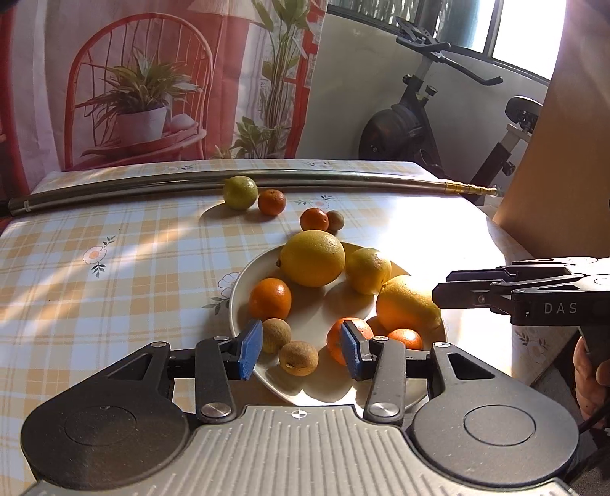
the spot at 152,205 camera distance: 14 in
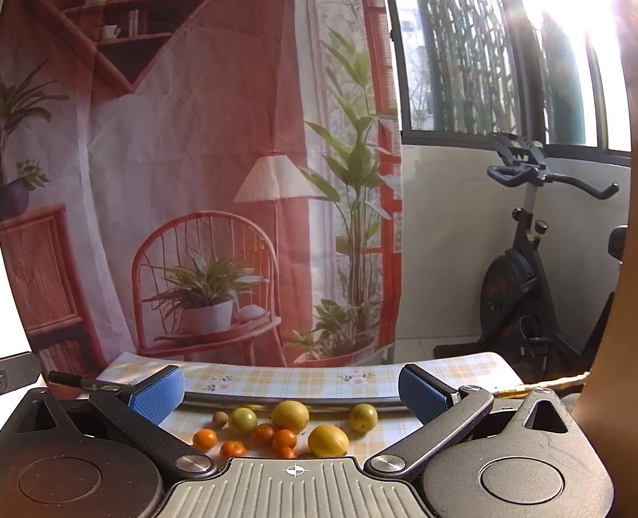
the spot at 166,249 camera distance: 30 in
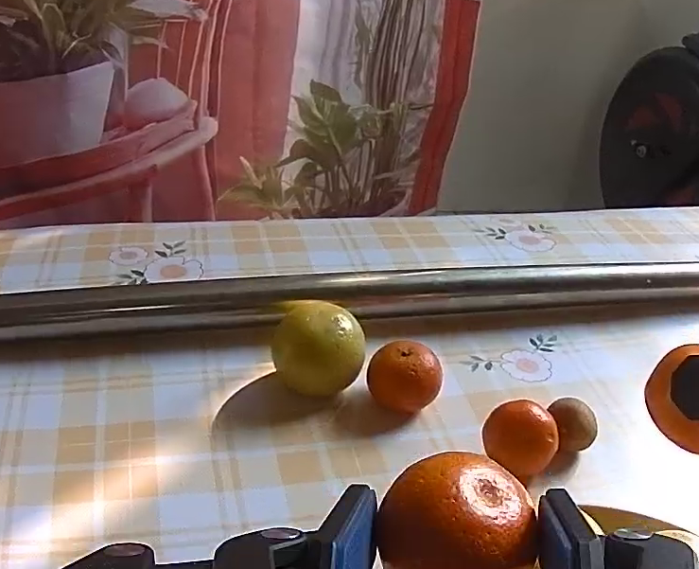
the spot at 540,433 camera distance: 12 in
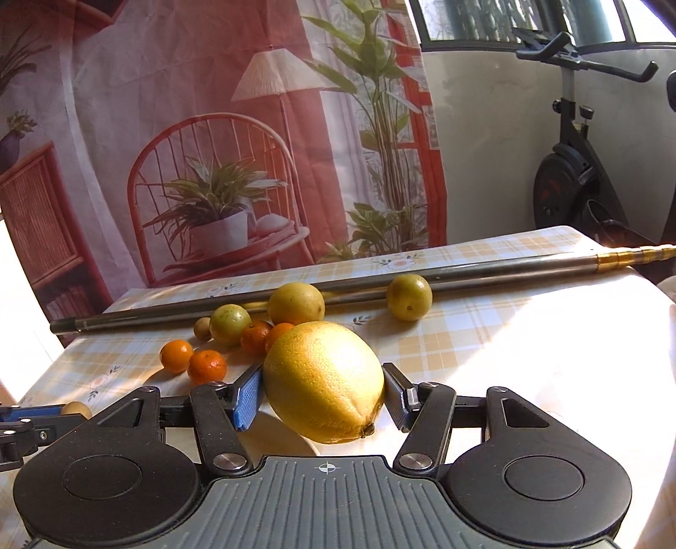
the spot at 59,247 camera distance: 21 in
